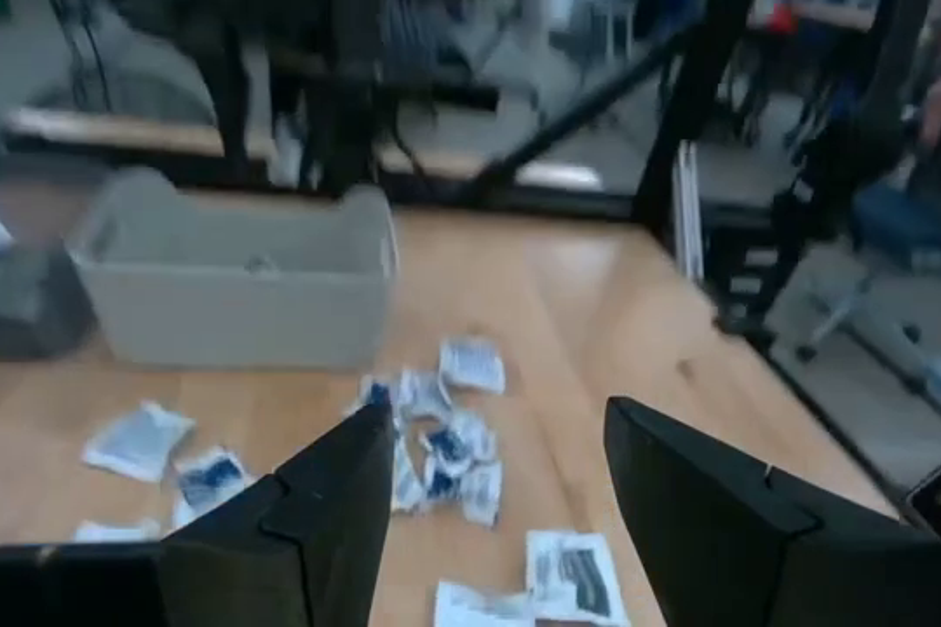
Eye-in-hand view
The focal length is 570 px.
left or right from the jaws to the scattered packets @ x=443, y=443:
left
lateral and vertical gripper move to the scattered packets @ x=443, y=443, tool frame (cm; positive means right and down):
(-1.1, 13.7)
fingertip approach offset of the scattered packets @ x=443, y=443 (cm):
20.7
